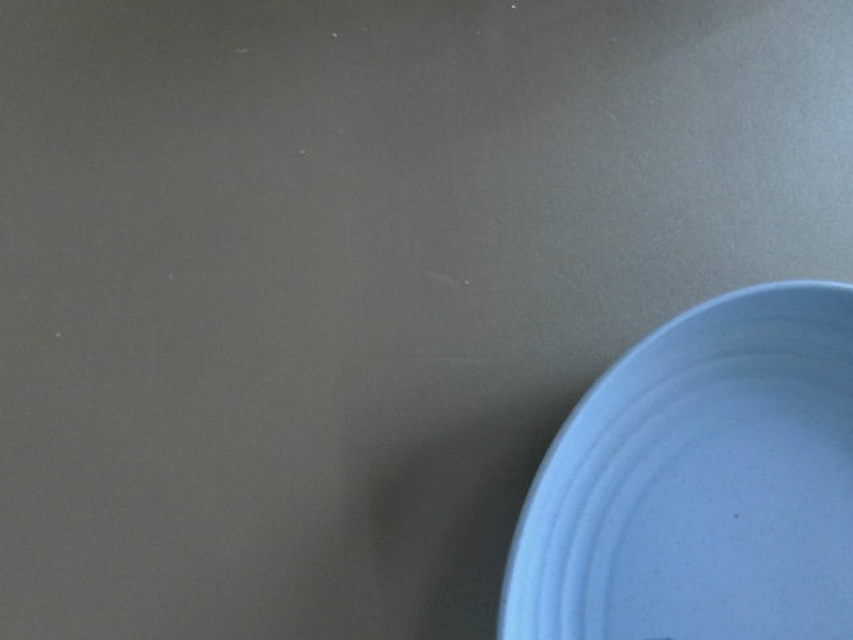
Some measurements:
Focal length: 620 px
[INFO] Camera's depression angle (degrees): 75
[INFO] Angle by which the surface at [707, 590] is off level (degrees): 1
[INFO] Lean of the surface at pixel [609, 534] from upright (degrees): 70
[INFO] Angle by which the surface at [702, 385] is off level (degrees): 32
